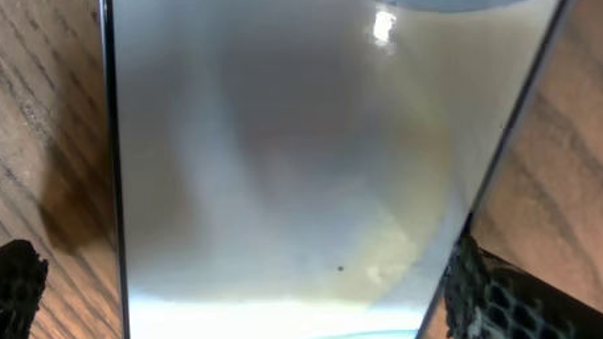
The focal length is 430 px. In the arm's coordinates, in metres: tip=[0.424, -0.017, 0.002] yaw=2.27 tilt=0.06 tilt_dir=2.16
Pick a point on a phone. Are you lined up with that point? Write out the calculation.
Phone: at (335, 5)
Spot straight below the gripper: (245, 265)
Offset right in the image ≈ 0.014 m
Offset up in the image ≈ 0.057 m
Image right, in the arm's axes = (cos(yaw), sin(yaw)) = (cos(2.27), sin(2.27)) = (-0.644, 0.765)
Image up, in the arm's axes = (-sin(yaw), cos(yaw)) = (-0.765, -0.644)
Move = offset right × image right + offset up × image up = 0.014 × (-0.644, 0.765) + 0.057 × (-0.765, -0.644) = (-0.053, -0.026) m
New position = tip + move = (0.424, -0.017) + (-0.053, -0.026) = (0.371, -0.043) m
Length of the move = √((-0.053)² + (-0.026)²) = 0.059 m
Lined up (within 0.02 m)? 0.059 ≥ 0.02, so no
